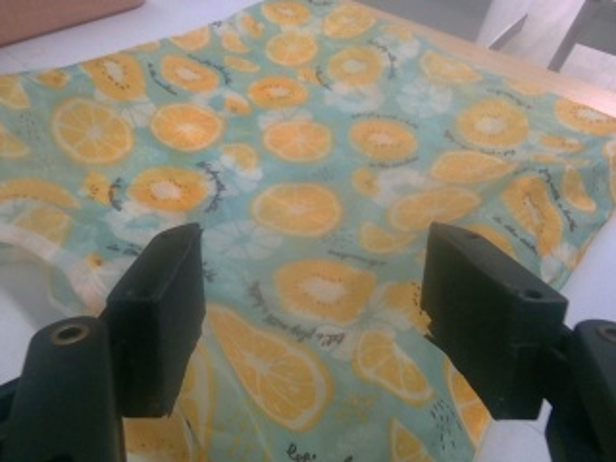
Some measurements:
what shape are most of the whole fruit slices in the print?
round or oval
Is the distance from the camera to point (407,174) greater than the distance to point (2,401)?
yep
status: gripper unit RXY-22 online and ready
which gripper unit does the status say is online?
RXY-22
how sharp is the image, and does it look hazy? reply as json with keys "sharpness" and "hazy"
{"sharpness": "a bit soft", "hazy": true}
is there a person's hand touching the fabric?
no
